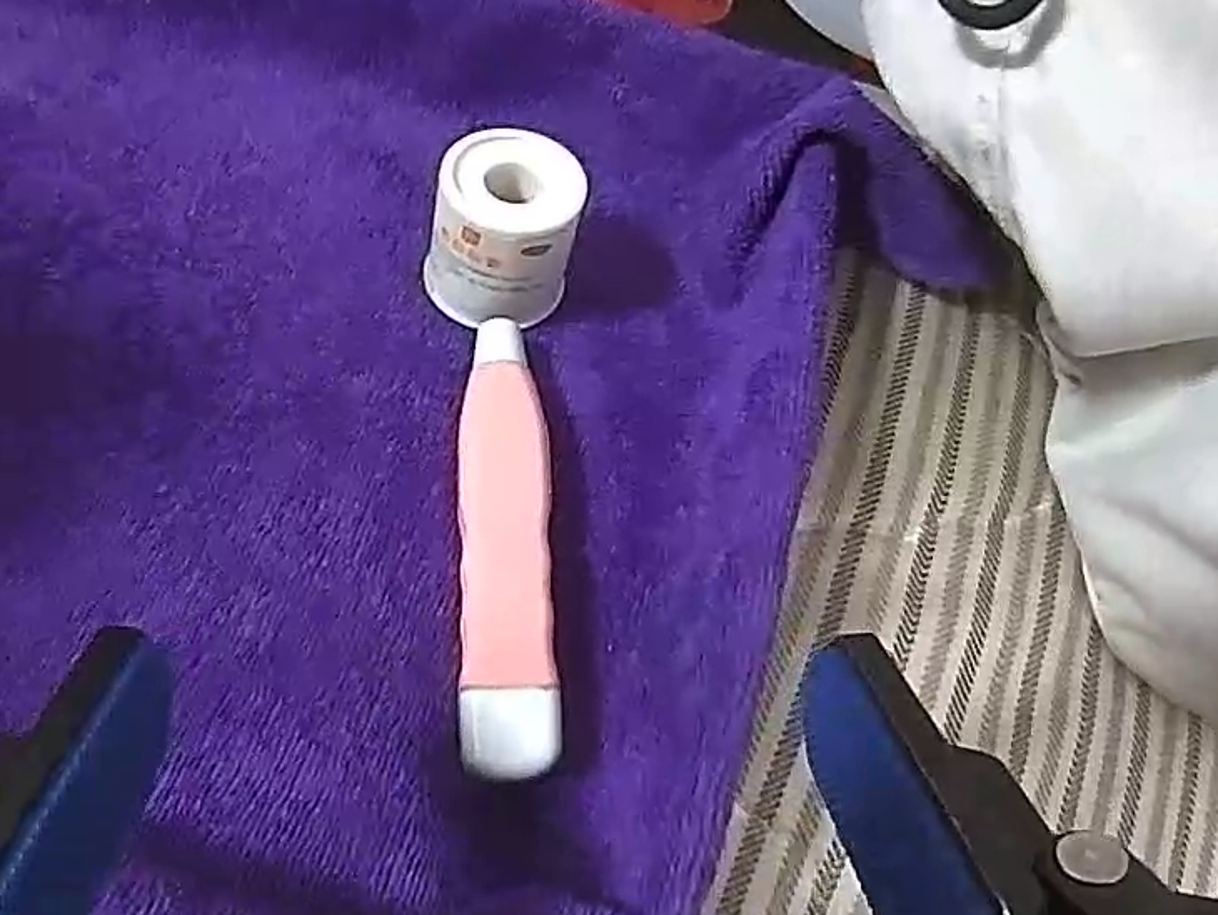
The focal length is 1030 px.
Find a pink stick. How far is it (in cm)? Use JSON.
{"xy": [511, 526], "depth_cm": 17.5}
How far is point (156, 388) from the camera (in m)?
0.197
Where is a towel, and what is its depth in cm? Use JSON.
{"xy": [135, 326], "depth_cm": 20.5}
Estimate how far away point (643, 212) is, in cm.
23.4
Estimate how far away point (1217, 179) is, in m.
0.134
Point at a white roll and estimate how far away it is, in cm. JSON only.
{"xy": [506, 226], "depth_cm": 18.9}
